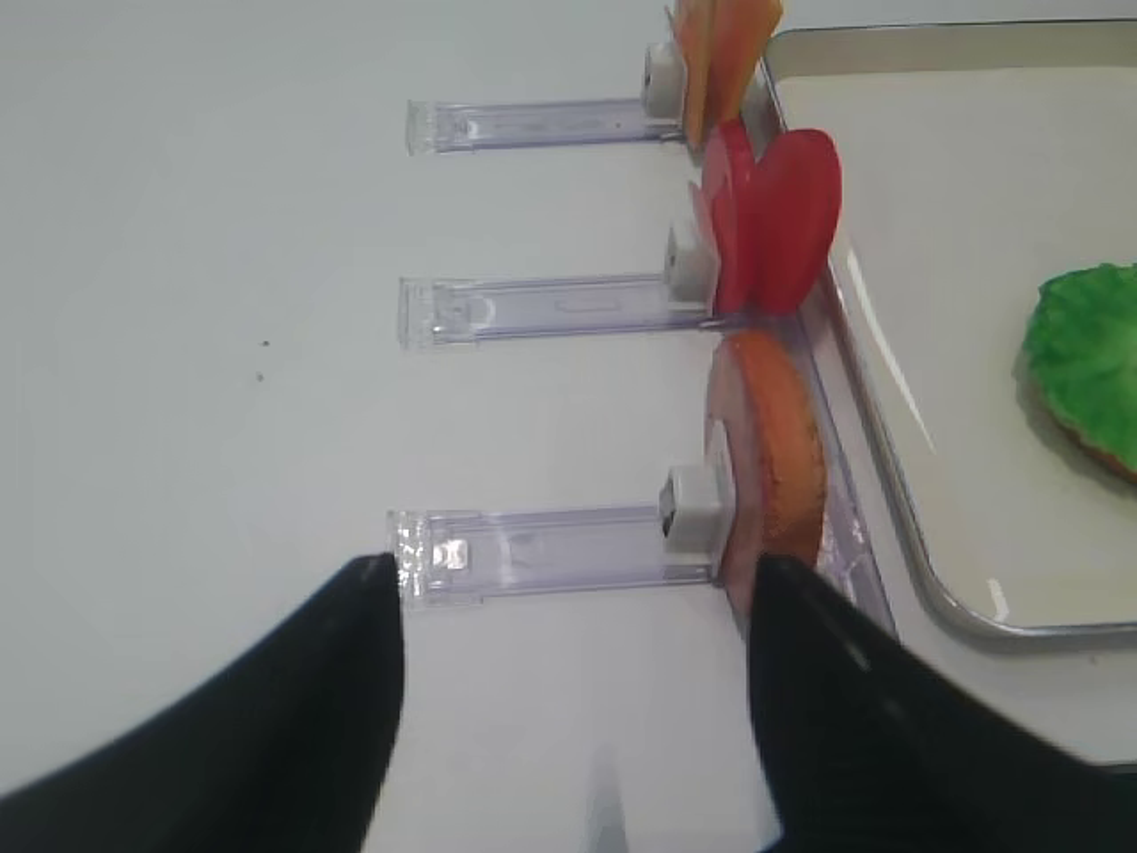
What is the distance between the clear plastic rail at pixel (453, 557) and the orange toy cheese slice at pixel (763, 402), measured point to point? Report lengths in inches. Around 5.6 inches.
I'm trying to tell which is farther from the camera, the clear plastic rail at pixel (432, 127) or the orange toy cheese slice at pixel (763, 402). The clear plastic rail.
